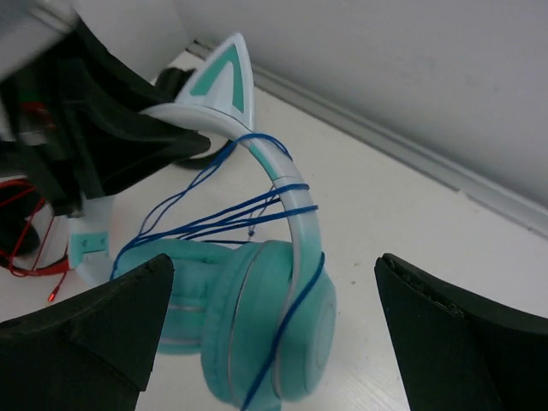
[request] Looking at this photo, what's the depth of the surface at column 181, row 149 (cm)?
[reply] 22.4 cm
[request] Camera distance of the surface at column 341, row 337 (cm)?
[reply] 45.0 cm
[request] Camera-to-surface at column 151, row 343 range (cm)?
[reply] 12.1 cm
[request] How far back from the lens is the surface at column 217, row 90 (cm)?
[reply] 17.9 cm
